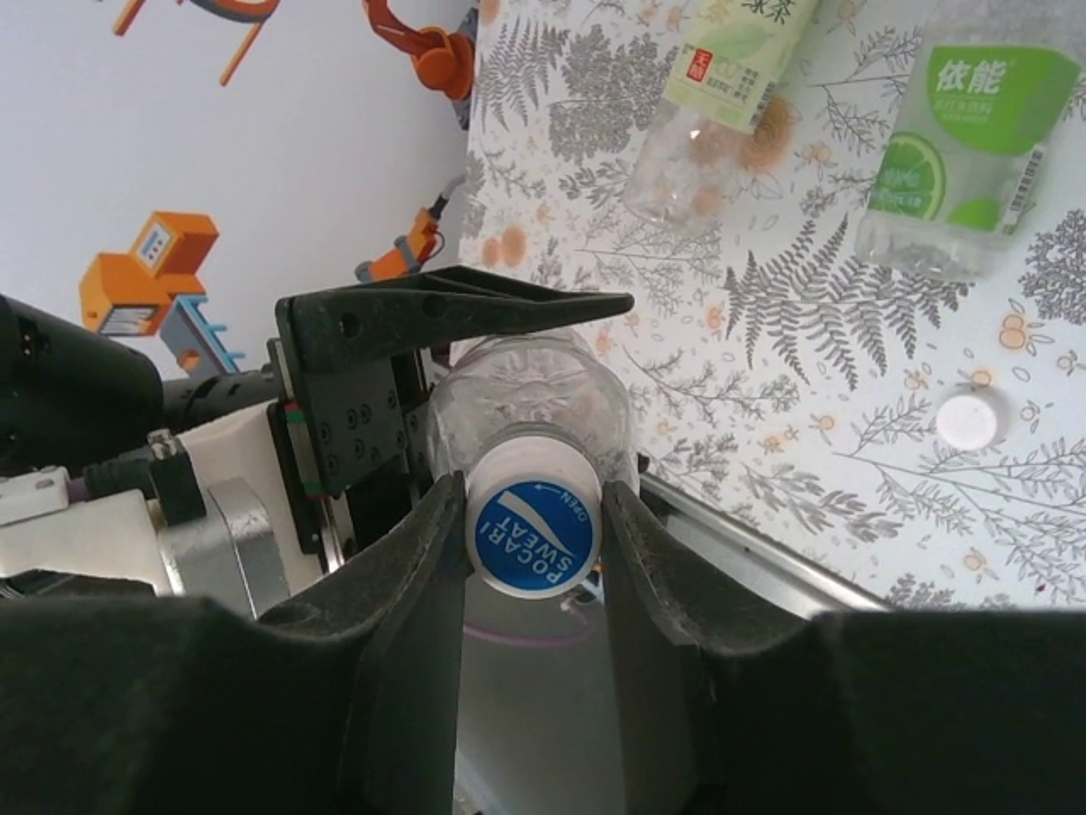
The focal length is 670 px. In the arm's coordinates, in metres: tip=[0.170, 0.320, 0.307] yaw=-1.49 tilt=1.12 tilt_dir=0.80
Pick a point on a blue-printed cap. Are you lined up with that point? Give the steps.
Blue-printed cap: pixel (530, 539)
Going straight down, the gripper lands at: (1029, 402)
Gap right in the picture ≈ 0.012 m, after correcting for the viewing angle (in raw pixels, the point is left of the landing spot)
Gap up in the picture ≈ -0.006 m
Picture right, in the arm's axes = (cos(yaw), sin(yaw)) = (cos(-1.49), sin(-1.49)) = (0.081, -0.997)
Picture up, in the arm's axes = (-sin(yaw), cos(yaw)) = (0.997, 0.081)
Move = gap right × picture right + gap up × picture up = 0.012 × (0.081, -0.997) + (-0.006) × (0.997, 0.081) = (-0.005, -0.012) m
Target = tip + move = (0.170, 0.320) + (-0.005, -0.012) = (0.165, 0.308) m
Distance to move = √((-0.005)² + (-0.012)²) = 0.013 m
Lined up (within 0.02 m)? 0.013 < 0.02, so yes
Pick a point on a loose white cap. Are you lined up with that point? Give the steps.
Loose white cap: pixel (968, 420)
Going straight down, the gripper lands at: (1029, 402)
Gap right in the picture ≈ -0.022 m
Gap up in the picture ≈ -0.010 m
Picture right, in the arm's axes = (cos(yaw), sin(yaw)) = (cos(-1.49), sin(-1.49)) = (0.081, -0.997)
Picture up, in the arm's axes = (-sin(yaw), cos(yaw)) = (0.997, 0.081)
Move = gap right × picture right + gap up × picture up = -0.022 × (0.081, -0.997) + (-0.010) × (0.997, 0.081) = (-0.012, 0.021) m
Target = tip + move = (0.170, 0.320) + (-0.012, 0.021) = (0.158, 0.341) m
Distance to move = √((-0.012)² + 0.021²) = 0.024 m
Lined up (within 0.02 m)? 0.024 ≥ 0.02, so no
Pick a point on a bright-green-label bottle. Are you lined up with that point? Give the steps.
Bright-green-label bottle: pixel (976, 136)
Going straight down, the gripper lands at: (1029, 402)
Gap right in the picture ≈ -0.011 m
Gap up in the picture ≈ 0.117 m
Picture right, in the arm's axes = (cos(yaw), sin(yaw)) = (cos(-1.49), sin(-1.49)) = (0.081, -0.997)
Picture up, in the arm's axes = (-sin(yaw), cos(yaw)) = (0.997, 0.081)
Move = gap right × picture right + gap up × picture up = -0.011 × (0.081, -0.997) + 0.117 × (0.997, 0.081) = (0.116, 0.020) m
Target = tip + move = (0.170, 0.320) + (0.116, 0.020) = (0.286, 0.340) m
Distance to move = √(0.116² + 0.020²) = 0.118 m
Lined up (within 0.02 m)? 0.118 ≥ 0.02, so no
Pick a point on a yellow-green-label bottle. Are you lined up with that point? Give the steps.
Yellow-green-label bottle: pixel (732, 67)
Going straight down, the gripper lands at: (1029, 402)
Gap right in the picture ≈ -0.144 m
Gap up in the picture ≈ 0.184 m
Picture right, in the arm's axes = (cos(yaw), sin(yaw)) = (cos(-1.49), sin(-1.49)) = (0.081, -0.997)
Picture up, in the arm's axes = (-sin(yaw), cos(yaw)) = (0.997, 0.081)
Move = gap right × picture right + gap up × picture up = -0.144 × (0.081, -0.997) + 0.184 × (0.997, 0.081) = (0.172, 0.158) m
Target = tip + move = (0.170, 0.320) + (0.172, 0.158) = (0.342, 0.478) m
Distance to move = √(0.172² + 0.158²) = 0.234 m
Lined up (within 0.02 m)? 0.234 ≥ 0.02, so no
